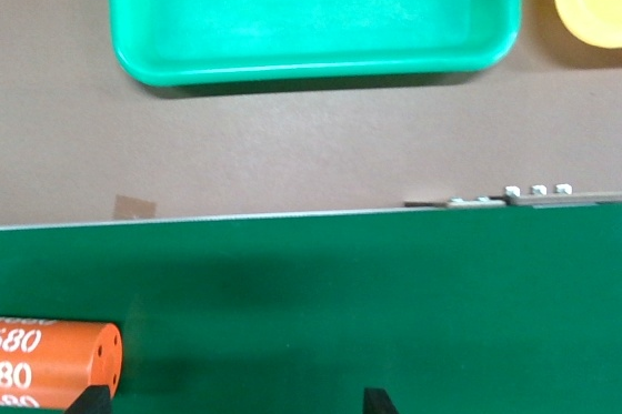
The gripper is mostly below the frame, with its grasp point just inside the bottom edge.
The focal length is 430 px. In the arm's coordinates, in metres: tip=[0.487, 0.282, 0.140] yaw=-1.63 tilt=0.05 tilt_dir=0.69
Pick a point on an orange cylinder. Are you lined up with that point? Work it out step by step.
Orange cylinder: at (23, 363)
Spot straight below the gripper: (253, 339)
Error right in the image ≈ -0.106 m
Error up in the image ≈ 0.001 m
Image right, in the arm's axes = (cos(yaw), sin(yaw)) = (cos(-1.63), sin(-1.63)) = (-0.059, -0.998)
Image up, in the arm's axes = (-sin(yaw), cos(yaw)) = (0.998, -0.059)
Move = error right × image right + error up × image up = -0.106 × (-0.059, -0.998) + 0.001 × (0.998, -0.059) = (0.007, 0.106) m
New position = tip + move = (0.487, 0.282) + (0.007, 0.106) = (0.494, 0.388) m
Length of the move = √(0.007² + 0.106²) = 0.106 m
Lined up (within 0.02 m)? 0.106 ≥ 0.02, so no
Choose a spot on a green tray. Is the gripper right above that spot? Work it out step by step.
Green tray: at (311, 41)
Spot straight below the gripper: (253, 339)
Error right in the image ≈ 0.037 m
Error up in the image ≈ 0.183 m
Image right, in the arm's axes = (cos(yaw), sin(yaw)) = (cos(-1.63), sin(-1.63)) = (-0.059, -0.998)
Image up, in the arm's axes = (-sin(yaw), cos(yaw)) = (0.998, -0.059)
Move = error right × image right + error up × image up = 0.037 × (-0.059, -0.998) + 0.183 × (0.998, -0.059) = (0.180, -0.048) m
New position = tip + move = (0.487, 0.282) + (0.180, -0.048) = (0.667, 0.234) m
Length of the move = √(0.180² + (-0.048)²) = 0.186 m
Lined up (within 0.02 m)? 0.186 ≥ 0.02, so no
